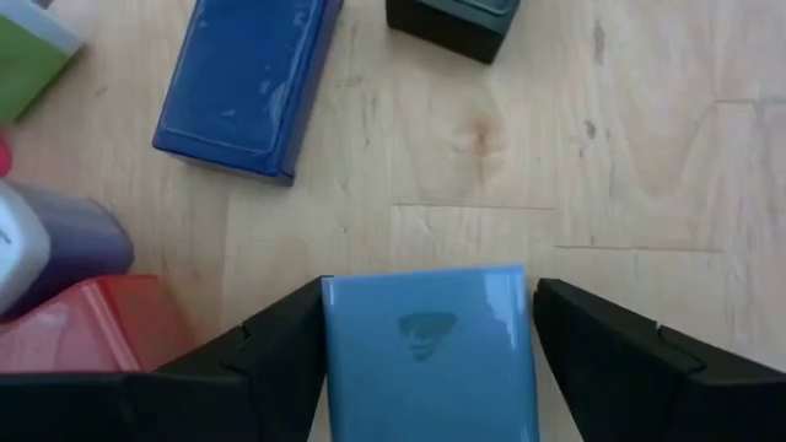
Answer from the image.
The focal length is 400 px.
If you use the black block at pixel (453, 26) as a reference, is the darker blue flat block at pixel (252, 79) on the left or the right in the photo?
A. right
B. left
B
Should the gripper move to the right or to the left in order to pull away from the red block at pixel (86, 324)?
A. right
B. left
A
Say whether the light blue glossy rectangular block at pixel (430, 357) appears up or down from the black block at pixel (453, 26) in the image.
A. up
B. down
B
